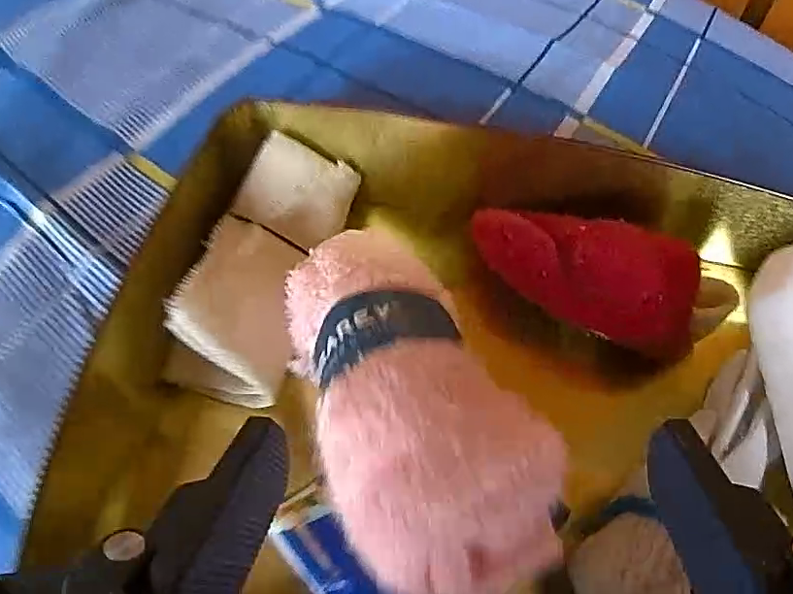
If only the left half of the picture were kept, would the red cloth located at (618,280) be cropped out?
yes
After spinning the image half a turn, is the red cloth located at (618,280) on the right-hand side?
no
